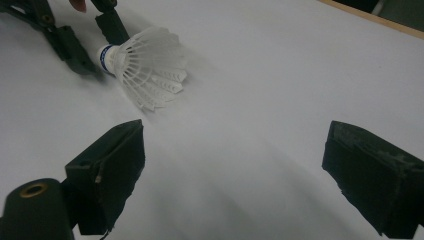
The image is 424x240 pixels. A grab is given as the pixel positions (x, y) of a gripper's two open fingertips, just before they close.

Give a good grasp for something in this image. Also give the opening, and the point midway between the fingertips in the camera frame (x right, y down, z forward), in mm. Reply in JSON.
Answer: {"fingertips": [[99, 75], [194, 58]], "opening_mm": 84, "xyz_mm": [-54, -48, 192]}

